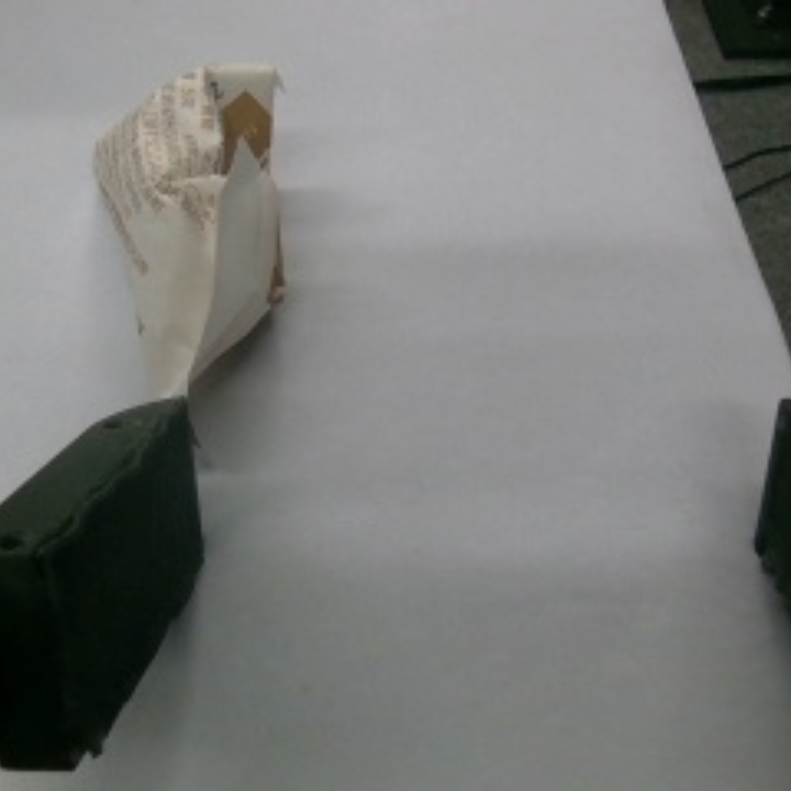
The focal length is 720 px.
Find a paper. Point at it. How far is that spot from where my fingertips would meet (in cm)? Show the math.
Where the fingertips would meet: pixel (477, 436), depth ≈ 11.2 cm
Paper: pixel (186, 189), depth ≈ 9.7 cm
Ahead = object depth − fingertip depth = 9.7 − 11.2 = -1.5 cm
Right of the fingertips ≈ -4.1 cm
Down from the fingertips ≈ -3.4 cm
Total distance = √(ahead² + right² + down²) = √((-1.5)² + (-4.1)² + (-3.4)²) = 5.5 cm
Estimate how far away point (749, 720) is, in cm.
9.0
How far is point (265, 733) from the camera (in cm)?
9.0
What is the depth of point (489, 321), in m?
0.120
